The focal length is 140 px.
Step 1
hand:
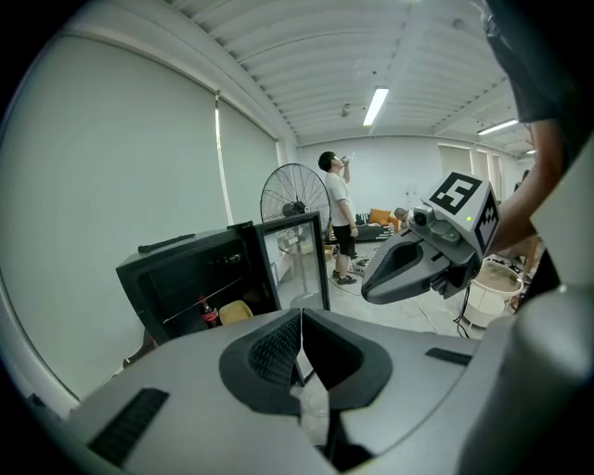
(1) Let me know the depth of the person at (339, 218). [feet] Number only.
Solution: 5.0
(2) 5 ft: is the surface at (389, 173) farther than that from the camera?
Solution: Yep.
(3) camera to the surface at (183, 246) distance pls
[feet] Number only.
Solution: 1.0
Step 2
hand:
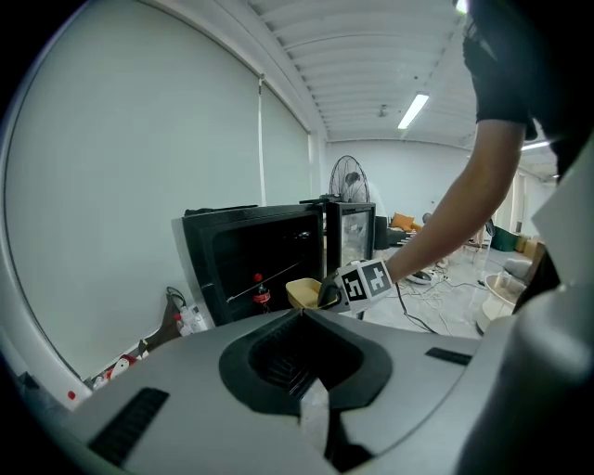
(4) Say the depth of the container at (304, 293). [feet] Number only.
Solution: 1.5
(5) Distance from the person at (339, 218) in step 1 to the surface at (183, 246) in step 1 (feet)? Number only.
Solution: 4.8
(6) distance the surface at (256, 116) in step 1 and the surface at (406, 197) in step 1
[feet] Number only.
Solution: 13.2
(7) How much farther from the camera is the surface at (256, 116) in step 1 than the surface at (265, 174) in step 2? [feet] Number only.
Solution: 1.4
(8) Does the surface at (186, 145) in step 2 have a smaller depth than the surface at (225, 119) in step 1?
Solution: Yep.
